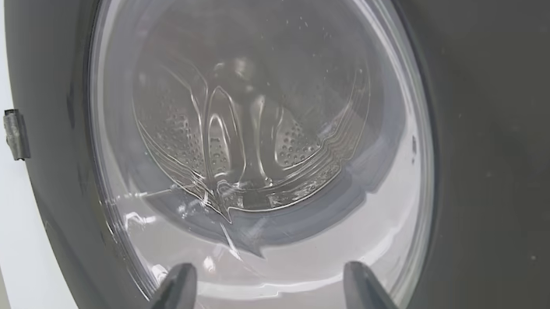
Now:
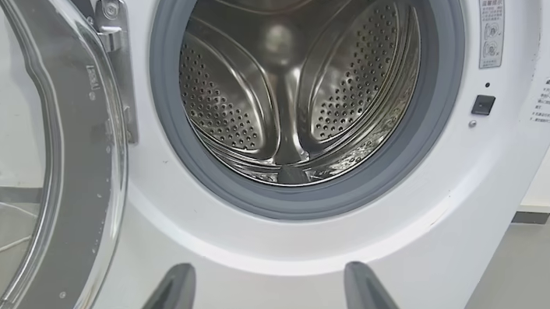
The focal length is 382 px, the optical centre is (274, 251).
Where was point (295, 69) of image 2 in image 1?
[259, 98]
